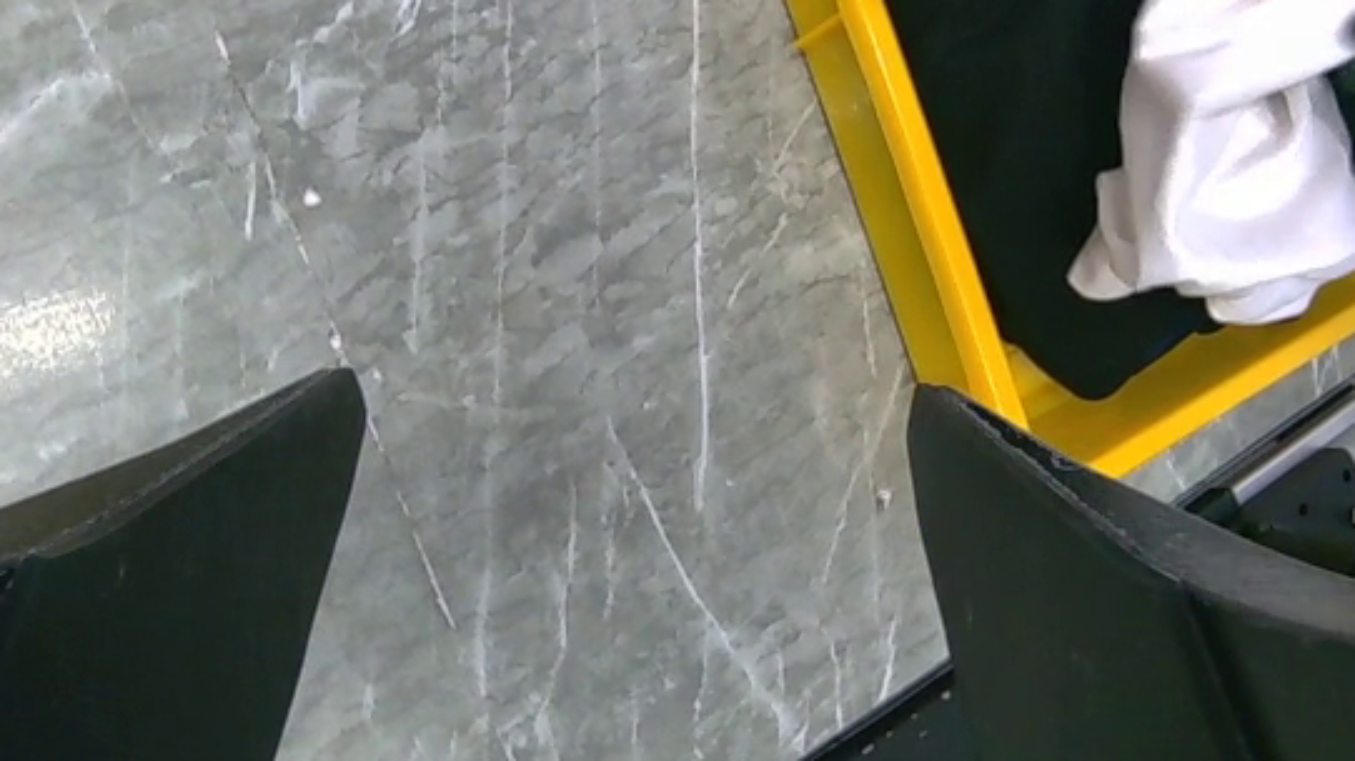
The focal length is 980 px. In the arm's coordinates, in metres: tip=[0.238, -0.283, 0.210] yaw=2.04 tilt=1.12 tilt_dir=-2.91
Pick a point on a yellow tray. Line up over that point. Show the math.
Yellow tray: pixel (1208, 376)
Where the gripper would land: (400, 432)
Offset right in the image ≈ 0.316 m
Offset up in the image ≈ 0.029 m
Image right, in the arm's axes = (cos(yaw), sin(yaw)) = (cos(2.04), sin(2.04)) = (-0.452, 0.892)
Image up, in the arm's axes = (-sin(yaw), cos(yaw)) = (-0.892, -0.452)
Move = offset right · image right + offset up · image up = 0.316 · (-0.452, 0.892) + 0.029 · (-0.892, -0.452) = (-0.169, 0.269) m
Target = tip + move = (0.238, -0.283) + (-0.169, 0.269) = (0.069, -0.014) m
Length of the move = √((-0.169)² + 0.269²) = 0.318 m
Lined up before moving (within 0.02 m)? 0.318 ≥ 0.02, so no
